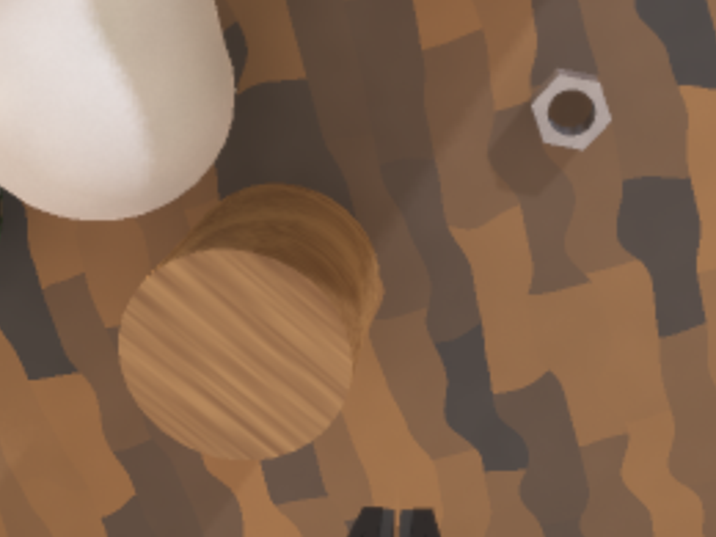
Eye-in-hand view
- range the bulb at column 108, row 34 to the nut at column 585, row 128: 0.104 m
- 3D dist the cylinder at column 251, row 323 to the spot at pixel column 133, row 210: 0.033 m
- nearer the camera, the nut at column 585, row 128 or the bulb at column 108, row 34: the bulb
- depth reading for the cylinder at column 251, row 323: 0.192 m
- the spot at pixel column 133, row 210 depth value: 0.189 m
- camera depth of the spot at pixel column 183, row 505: 0.267 m
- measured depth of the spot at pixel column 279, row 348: 0.193 m
